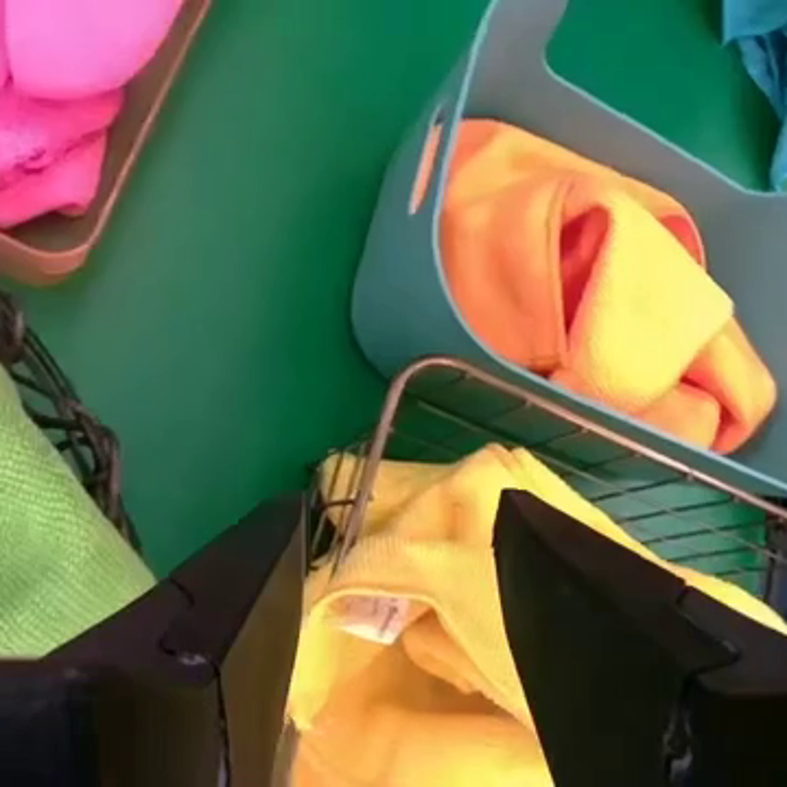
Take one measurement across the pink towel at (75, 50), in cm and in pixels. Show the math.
True size ≈ 5.8 cm
Endpoints: (7, 50), (156, 50)
Size in the image = 156 − 7 = 149 px
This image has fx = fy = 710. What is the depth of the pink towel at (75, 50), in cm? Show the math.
Depth = focal length × true size / size in the image = 710 × 5.8 / 149 = 27.6 cm
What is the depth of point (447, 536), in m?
0.269
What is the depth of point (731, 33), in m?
0.526
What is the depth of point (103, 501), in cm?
21.9
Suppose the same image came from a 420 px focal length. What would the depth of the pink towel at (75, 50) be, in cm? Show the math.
Depth = focal length × true size / size in the image = 420 × 5.8 / 149 = 16.3 cm
